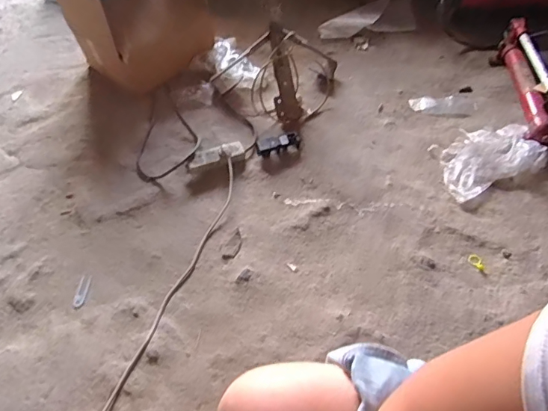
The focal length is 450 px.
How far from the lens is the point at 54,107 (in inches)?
60.67

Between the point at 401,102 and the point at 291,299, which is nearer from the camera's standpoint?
the point at 291,299

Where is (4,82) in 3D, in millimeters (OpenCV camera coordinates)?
(-992, -453, 1635)

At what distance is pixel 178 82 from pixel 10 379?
1005 millimetres

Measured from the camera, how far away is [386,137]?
1.312m

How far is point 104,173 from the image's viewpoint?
1.313 meters

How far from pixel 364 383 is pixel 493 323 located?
66.9cm

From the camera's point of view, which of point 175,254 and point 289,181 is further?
point 289,181

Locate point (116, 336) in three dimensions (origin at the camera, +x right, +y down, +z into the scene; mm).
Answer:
(-345, 287, 976)

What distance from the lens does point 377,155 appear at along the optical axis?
49.68 inches

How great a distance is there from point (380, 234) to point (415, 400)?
826 mm

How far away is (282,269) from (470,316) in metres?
0.415

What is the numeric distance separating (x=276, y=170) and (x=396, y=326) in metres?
0.535

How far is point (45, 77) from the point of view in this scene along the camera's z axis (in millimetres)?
1651

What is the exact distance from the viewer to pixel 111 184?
4.217 ft

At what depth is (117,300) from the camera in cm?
104.5

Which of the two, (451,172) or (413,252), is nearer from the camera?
(413,252)

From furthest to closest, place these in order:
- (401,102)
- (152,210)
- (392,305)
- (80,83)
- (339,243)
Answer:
(80,83) > (401,102) > (152,210) > (339,243) > (392,305)

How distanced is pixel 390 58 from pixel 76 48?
121.2cm

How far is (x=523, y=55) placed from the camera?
1.402 m

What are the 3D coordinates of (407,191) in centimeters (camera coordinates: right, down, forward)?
(34.2, -3.6, 116.4)

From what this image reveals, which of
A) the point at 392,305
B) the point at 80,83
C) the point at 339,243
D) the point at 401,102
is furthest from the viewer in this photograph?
the point at 80,83

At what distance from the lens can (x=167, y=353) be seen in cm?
94.5
